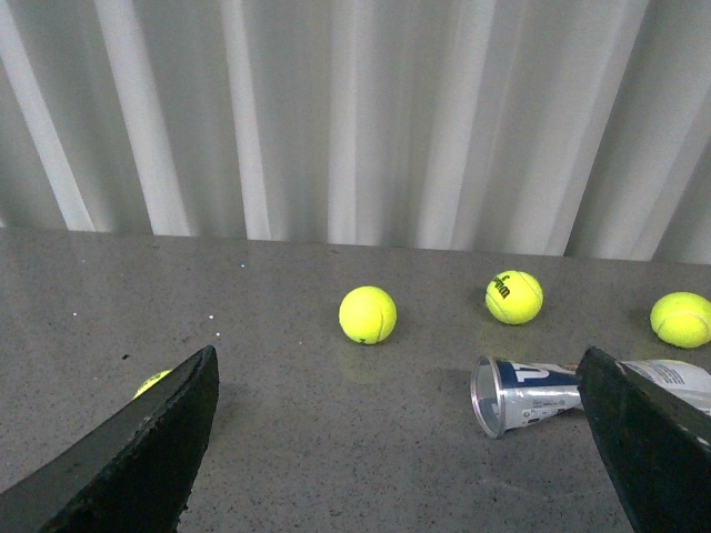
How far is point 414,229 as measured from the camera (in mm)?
741

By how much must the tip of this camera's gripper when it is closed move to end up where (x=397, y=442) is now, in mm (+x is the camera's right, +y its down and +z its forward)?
(31, 137, 312)

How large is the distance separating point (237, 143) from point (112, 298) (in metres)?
0.277

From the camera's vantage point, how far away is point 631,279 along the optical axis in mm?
698

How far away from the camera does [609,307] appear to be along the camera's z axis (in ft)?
2.054

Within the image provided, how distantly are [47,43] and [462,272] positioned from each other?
665mm

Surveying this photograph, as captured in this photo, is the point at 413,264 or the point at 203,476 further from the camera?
the point at 413,264

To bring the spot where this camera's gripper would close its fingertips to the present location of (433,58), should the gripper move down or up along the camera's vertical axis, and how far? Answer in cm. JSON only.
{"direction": "up", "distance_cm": 31.2}

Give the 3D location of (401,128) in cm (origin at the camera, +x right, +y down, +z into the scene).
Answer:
(6.9, -21.4, 65.5)

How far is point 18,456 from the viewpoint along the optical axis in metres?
0.382

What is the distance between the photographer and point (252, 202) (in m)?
0.704

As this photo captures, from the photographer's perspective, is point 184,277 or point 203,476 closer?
point 203,476

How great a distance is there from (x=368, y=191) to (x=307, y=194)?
102mm

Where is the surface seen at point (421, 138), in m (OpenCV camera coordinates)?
(0.099, -0.201, 0.659)

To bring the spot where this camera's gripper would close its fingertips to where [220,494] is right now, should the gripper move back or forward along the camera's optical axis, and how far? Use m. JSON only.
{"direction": "forward", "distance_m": 0.260}

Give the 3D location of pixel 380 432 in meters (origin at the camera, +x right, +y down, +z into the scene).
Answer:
(0.025, 0.152, 0.423)

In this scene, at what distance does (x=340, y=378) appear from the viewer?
48.2cm

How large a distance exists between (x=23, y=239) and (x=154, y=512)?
814mm

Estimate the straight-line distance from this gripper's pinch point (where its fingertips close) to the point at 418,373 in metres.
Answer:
0.406

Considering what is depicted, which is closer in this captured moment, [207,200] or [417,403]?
[417,403]

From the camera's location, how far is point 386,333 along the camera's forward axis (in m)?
0.513

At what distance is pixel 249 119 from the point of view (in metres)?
0.624

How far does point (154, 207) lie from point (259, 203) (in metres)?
0.178

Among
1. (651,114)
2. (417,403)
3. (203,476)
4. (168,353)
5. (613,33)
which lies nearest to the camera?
(203,476)

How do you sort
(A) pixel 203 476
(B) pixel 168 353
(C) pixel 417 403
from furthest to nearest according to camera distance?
1. (B) pixel 168 353
2. (C) pixel 417 403
3. (A) pixel 203 476

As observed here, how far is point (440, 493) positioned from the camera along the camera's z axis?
37.1cm

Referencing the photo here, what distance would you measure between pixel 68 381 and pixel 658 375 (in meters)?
0.579
